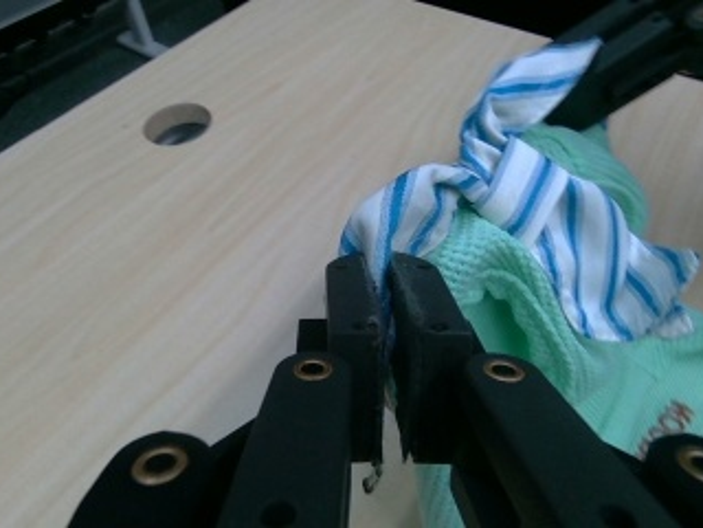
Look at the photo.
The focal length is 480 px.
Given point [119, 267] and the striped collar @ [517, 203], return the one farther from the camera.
I'd go with point [119, 267].
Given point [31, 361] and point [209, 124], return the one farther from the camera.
I'd go with point [209, 124].
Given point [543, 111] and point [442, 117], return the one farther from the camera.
I'd go with point [442, 117].
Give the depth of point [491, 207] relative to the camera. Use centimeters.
About 11.3 centimetres from the camera.
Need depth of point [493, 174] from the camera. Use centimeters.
It's 11.7 centimetres away.
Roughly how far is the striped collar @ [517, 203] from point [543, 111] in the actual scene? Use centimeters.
Estimated: 3.7 centimetres.
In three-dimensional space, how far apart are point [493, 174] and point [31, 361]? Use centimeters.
Roughly 23.8 centimetres in a straight line.
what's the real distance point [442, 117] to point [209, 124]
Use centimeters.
Best guess: 16.8 centimetres.
